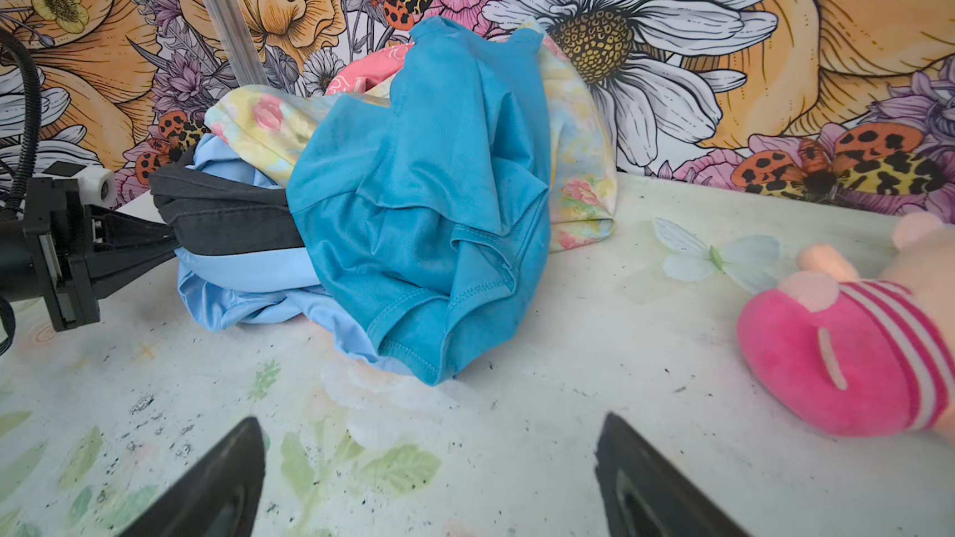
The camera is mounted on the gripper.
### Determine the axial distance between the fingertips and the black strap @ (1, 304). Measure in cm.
Close to 15.2 centimetres.

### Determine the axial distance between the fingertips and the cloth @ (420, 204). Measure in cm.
Close to 18.2 centimetres.

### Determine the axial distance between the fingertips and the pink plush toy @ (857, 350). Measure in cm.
Close to 9.3 centimetres.

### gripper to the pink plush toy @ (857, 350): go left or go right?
Right.

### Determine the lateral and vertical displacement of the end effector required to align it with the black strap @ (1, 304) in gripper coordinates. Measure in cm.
The sideways and vertical offset from the gripper's axis to the black strap @ (1, 304) is 29.9 centimetres left and 7.8 centimetres down.

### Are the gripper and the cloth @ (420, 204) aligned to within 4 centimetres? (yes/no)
yes

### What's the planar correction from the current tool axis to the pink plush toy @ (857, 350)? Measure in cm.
Move the gripper 24.2 centimetres right and 6.6 centimetres down.

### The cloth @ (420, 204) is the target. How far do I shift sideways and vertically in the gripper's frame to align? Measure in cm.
In the gripper frame, pointing the fingers straight at the cloth @ (420, 204) calls for a shift of 0.5 centimetres left and 2.3 centimetres down.

